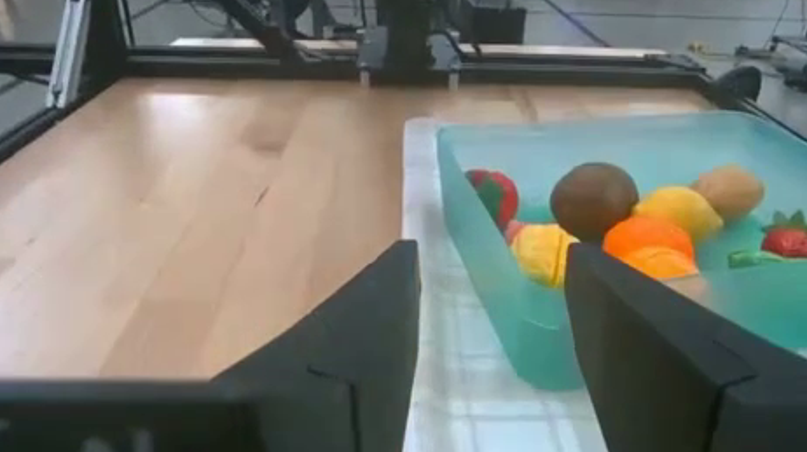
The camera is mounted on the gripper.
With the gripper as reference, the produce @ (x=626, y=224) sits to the right.
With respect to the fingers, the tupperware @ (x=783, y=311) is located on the right.
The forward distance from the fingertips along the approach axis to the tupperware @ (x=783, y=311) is 14.1 cm.
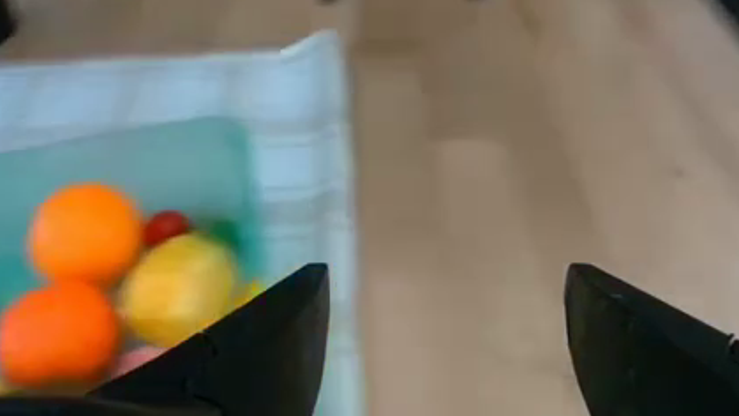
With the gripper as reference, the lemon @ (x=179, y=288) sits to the left.
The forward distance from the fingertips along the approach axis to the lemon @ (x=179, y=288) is 13.4 cm.
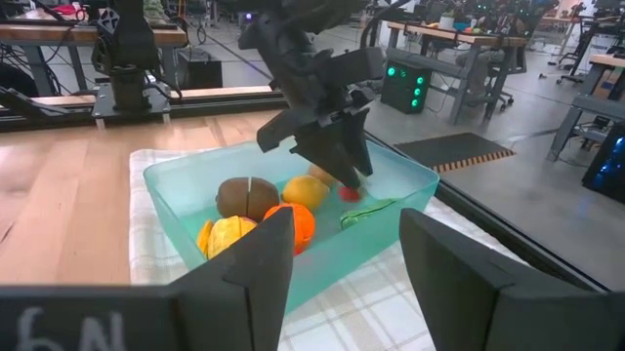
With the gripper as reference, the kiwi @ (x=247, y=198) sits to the left.
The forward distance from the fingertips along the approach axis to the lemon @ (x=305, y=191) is 22.6 cm.
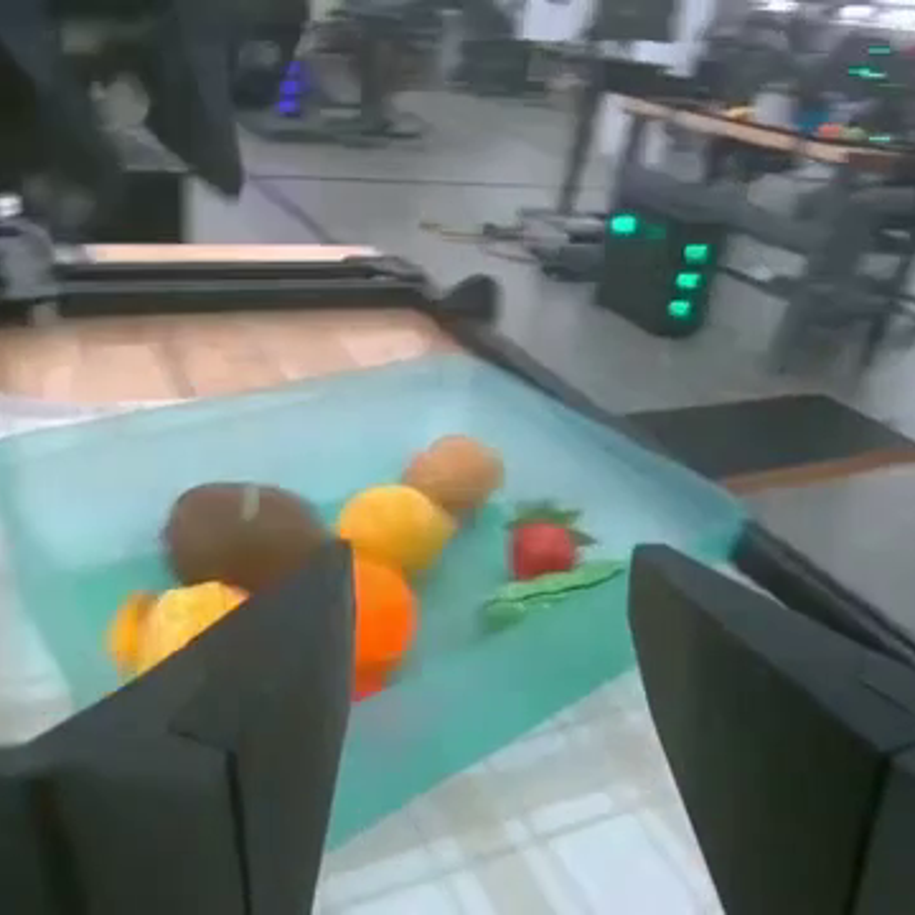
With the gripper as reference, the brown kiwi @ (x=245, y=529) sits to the left.
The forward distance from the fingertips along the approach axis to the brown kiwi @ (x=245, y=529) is 19.8 cm.
